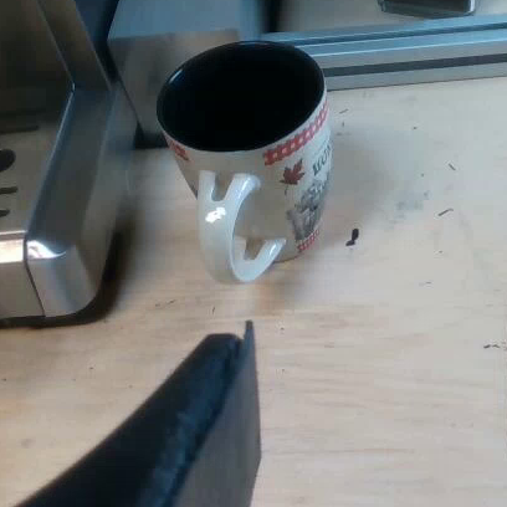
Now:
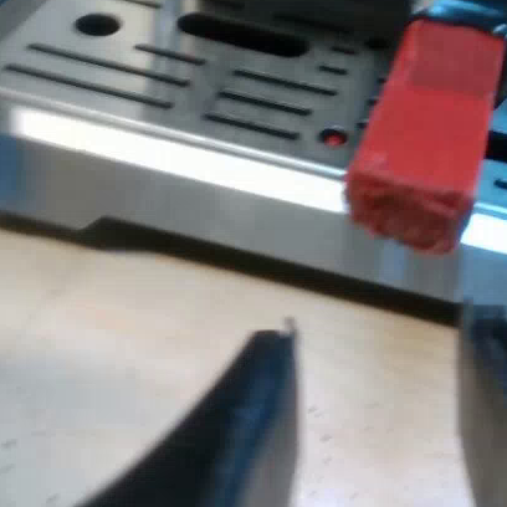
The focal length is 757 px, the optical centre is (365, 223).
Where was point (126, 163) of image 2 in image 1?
out of view
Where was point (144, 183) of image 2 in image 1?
out of view
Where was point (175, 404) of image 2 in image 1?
out of view
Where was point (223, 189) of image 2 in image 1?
out of view
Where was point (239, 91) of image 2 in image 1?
out of view
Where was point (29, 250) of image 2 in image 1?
out of view
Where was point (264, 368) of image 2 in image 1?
on the gripper
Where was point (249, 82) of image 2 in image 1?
out of view
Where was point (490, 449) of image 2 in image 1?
on the gripper
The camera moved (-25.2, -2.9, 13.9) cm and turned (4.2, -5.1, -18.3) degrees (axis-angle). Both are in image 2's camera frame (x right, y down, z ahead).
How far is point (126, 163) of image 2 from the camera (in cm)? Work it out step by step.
In image 1: out of view, so can't triangulate
Estimated depth ≈ 27.4 cm
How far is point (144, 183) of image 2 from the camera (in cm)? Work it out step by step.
In image 1: out of view, so can't triangulate
Estimated depth ≈ 27.7 cm
